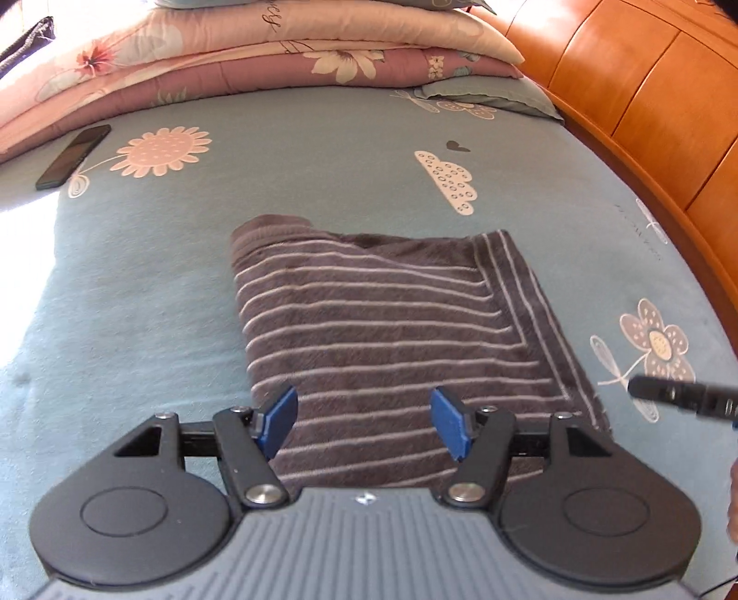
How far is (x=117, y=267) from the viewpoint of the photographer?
0.876 ft

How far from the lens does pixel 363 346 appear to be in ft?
0.719

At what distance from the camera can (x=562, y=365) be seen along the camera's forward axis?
24.0 centimetres

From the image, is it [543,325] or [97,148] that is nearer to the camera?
[543,325]

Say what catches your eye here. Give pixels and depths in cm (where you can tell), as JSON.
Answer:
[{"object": "dark phone", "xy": [74, 157]}, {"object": "blue flowered bedsheet", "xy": [139, 286], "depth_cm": 26.1}, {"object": "orange wooden headboard", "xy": [646, 102]}]

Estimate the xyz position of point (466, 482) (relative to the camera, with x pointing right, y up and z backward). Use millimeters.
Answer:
(21, -36, -64)

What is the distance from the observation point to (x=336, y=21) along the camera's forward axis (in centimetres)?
46.2

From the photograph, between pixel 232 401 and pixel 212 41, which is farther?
pixel 212 41

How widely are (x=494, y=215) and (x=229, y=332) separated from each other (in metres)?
0.331

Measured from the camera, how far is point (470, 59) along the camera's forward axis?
597 millimetres

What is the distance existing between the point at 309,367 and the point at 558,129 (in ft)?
2.832

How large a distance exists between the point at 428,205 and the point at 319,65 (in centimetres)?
40.6

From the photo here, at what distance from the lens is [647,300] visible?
37.2 cm

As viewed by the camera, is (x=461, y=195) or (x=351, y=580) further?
(x=461, y=195)

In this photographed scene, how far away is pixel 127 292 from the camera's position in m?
0.255

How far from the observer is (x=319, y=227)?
33.3cm

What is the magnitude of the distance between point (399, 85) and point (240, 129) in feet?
1.235

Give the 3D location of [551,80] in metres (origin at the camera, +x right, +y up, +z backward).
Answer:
(0.525, 0.647, -0.699)
